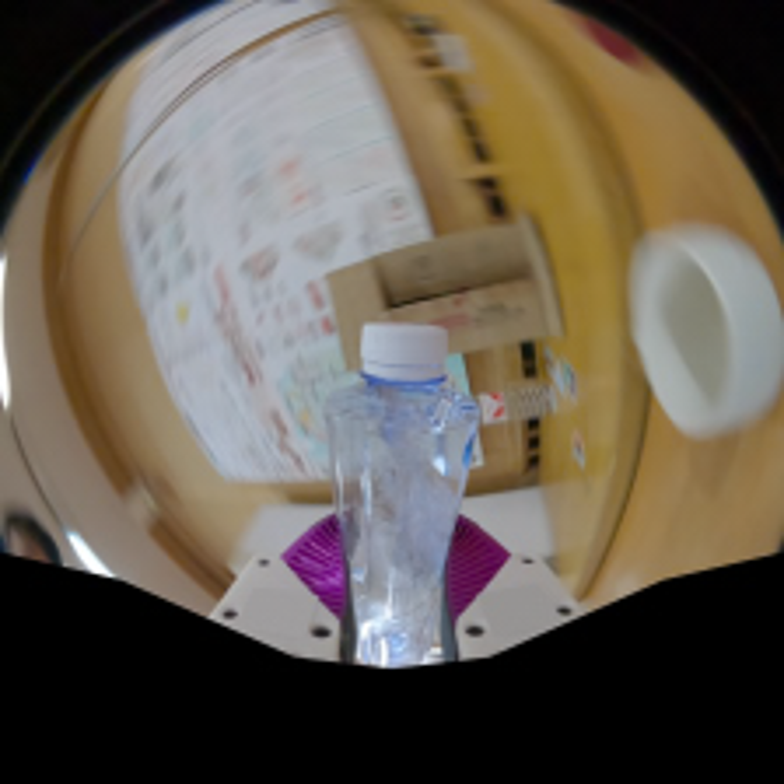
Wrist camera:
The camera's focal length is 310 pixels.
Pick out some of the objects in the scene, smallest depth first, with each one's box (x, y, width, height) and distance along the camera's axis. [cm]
- cardboard box: [326, 217, 238, 154]; 49.3 cm
- printed paper sheet: [119, 18, 311, 465]; 61.9 cm

